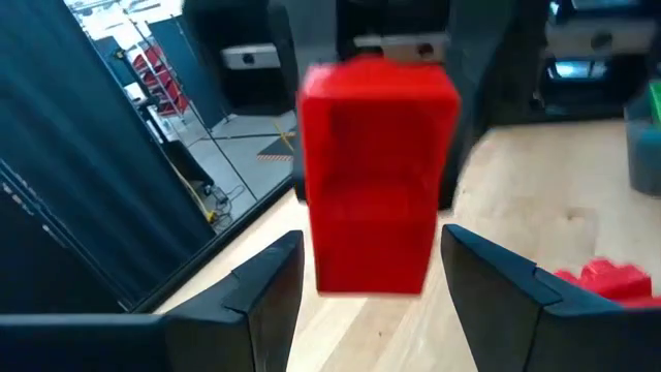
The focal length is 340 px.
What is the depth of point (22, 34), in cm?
105.7
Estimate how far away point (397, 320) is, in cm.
33.9
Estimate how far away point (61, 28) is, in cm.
115.4
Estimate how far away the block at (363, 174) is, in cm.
8.0
